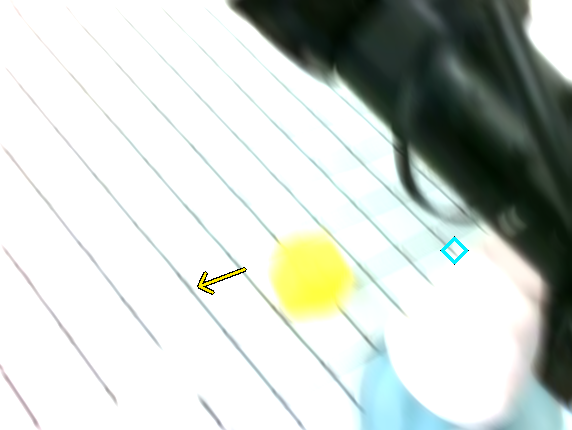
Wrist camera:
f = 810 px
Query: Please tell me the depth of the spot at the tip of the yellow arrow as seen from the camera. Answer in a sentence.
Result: The camera is separated from the spot at the tip of the yellow arrow by 48.1 cm.
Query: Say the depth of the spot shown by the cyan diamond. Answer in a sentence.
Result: The camera is separated from the spot shown by the cyan diamond by 56.3 cm.
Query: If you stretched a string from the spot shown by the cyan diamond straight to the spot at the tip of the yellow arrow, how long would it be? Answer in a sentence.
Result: The distance from the spot shown by the cyan diamond to the spot at the tip of the yellow arrow is 18.9 cm.
